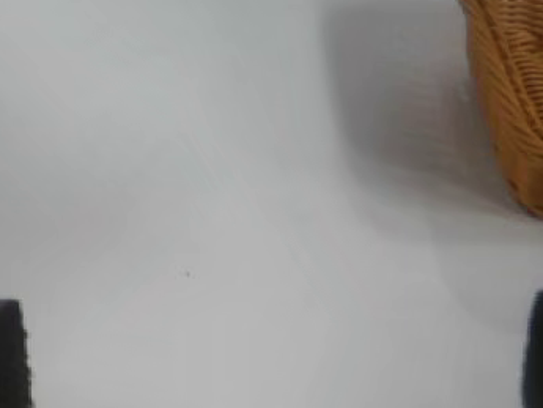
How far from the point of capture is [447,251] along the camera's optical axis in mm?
436

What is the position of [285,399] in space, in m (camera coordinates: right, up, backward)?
(0.007, -0.091, -0.380)

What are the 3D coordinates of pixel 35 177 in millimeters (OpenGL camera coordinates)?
(-131, 15, -453)

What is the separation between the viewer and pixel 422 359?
1.300ft

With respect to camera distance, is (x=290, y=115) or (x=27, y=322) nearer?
(x=27, y=322)

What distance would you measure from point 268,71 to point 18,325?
406 millimetres

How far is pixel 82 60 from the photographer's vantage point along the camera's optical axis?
51.2 cm

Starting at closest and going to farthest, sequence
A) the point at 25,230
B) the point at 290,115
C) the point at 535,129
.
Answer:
the point at 535,129
the point at 25,230
the point at 290,115

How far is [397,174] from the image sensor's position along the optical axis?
1.536 feet

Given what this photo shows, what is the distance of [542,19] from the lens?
0.52 meters

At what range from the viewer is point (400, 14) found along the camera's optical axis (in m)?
0.56

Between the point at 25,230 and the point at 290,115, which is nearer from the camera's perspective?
the point at 25,230

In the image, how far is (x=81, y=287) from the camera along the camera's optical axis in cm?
41.1

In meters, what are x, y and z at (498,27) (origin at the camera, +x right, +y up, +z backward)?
(0.123, 0.095, -0.436)

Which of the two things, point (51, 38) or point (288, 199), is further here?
point (51, 38)

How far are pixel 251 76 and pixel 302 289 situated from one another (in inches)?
6.26

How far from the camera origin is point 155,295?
0.41 meters

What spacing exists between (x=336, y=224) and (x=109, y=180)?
0.13 meters

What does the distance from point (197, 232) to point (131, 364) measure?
8.2cm

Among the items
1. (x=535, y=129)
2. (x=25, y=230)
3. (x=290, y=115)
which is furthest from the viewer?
(x=290, y=115)

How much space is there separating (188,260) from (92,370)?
0.244 ft

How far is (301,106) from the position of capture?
0.50 metres

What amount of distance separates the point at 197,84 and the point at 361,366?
0.685 feet
